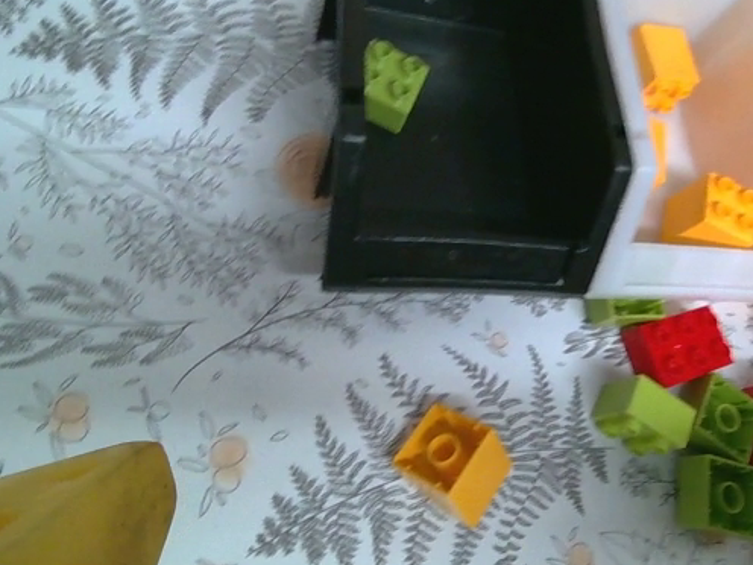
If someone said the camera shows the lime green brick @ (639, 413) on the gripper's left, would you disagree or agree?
disagree
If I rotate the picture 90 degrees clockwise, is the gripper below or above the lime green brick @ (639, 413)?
above
